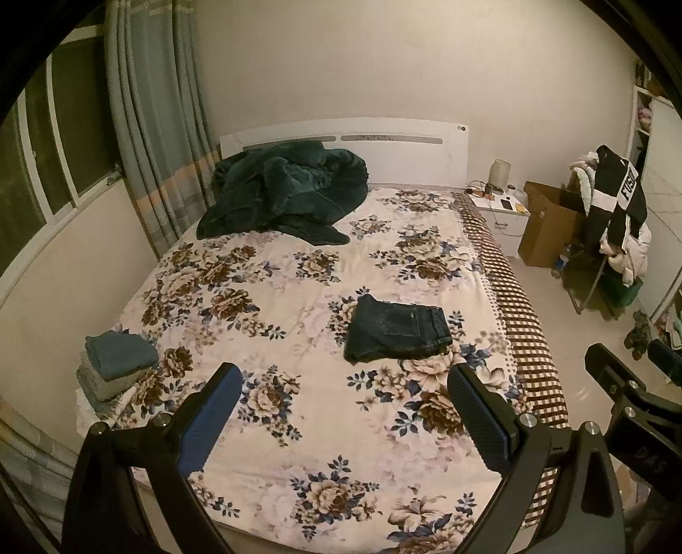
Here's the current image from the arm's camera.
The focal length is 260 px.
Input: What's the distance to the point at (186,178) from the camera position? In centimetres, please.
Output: about 142.2 centimetres
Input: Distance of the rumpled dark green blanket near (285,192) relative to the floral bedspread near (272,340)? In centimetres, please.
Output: about 73.6 centimetres
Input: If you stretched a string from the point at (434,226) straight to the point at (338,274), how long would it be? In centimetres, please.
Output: about 59.9 centimetres
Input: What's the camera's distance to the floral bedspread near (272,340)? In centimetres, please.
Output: about 77.8 centimetres
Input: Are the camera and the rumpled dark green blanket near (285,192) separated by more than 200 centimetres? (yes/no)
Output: no
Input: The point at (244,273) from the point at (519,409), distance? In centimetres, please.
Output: about 109.5 centimetres
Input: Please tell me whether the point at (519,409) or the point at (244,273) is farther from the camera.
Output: the point at (244,273)
